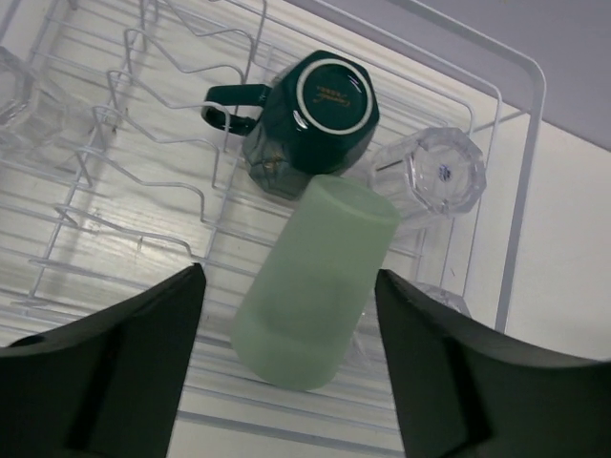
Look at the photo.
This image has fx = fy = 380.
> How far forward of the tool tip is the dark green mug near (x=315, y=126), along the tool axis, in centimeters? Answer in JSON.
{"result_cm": 10.0}
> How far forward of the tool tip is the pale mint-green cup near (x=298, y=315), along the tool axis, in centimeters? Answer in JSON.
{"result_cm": 2.7}
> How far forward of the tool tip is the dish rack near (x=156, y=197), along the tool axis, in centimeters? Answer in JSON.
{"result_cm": 14.0}
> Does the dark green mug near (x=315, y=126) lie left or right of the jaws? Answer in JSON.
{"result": "right"}
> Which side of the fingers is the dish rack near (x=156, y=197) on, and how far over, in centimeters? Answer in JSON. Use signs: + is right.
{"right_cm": -12.1}
